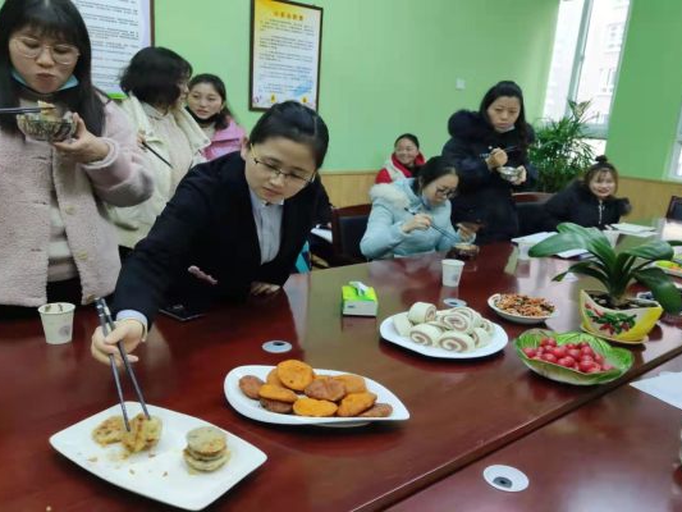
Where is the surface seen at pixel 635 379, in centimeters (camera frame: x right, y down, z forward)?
(67, 28, 118)

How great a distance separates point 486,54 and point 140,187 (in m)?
4.89

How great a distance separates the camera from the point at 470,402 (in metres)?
0.99

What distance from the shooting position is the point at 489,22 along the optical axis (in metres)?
5.28

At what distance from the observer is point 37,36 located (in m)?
1.19

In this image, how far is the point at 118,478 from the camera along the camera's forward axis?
69cm

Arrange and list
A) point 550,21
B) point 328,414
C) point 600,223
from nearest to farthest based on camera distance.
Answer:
point 328,414, point 600,223, point 550,21

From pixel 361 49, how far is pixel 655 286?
3.66 m

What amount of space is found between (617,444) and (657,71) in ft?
18.6

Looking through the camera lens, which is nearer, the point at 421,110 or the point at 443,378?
the point at 443,378

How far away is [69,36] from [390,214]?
142 centimetres

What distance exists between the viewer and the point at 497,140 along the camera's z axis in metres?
2.67

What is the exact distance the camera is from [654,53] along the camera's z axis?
532cm

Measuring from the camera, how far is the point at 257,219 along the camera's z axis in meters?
1.34

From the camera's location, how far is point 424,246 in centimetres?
239

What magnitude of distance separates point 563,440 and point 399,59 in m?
4.34

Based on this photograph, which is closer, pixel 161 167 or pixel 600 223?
pixel 161 167

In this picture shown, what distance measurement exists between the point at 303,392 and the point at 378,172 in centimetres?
403

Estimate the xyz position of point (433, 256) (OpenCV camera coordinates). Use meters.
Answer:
(0.38, 0.00, 2.14)

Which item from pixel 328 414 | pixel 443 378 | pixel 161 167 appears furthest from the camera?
pixel 161 167

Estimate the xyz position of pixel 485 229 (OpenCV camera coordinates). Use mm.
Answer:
(756, -137, 2709)

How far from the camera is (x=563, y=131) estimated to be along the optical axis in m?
5.52

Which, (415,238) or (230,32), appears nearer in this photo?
(415,238)
